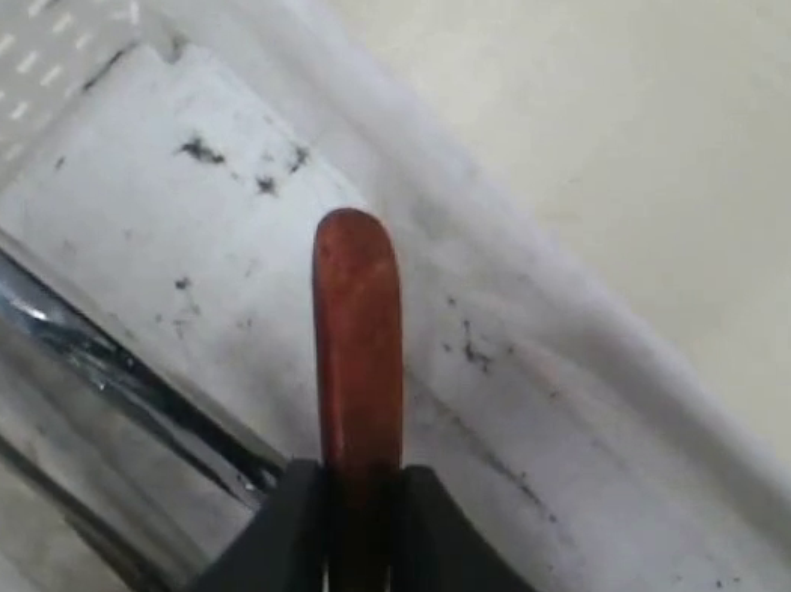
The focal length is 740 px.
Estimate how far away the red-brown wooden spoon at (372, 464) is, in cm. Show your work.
Actual size ≈ 1.1 cm
Edges: (324, 466), (401, 464)
Size in pixels = √((401 - 324)² + (466 - 464)²) = 77 px
Depth = focal length · actual size / size in pixels = 740 · 1.1 / 77 = 10.6 cm
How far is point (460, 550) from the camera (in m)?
0.088
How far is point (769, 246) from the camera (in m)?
0.143
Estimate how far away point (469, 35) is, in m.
0.143
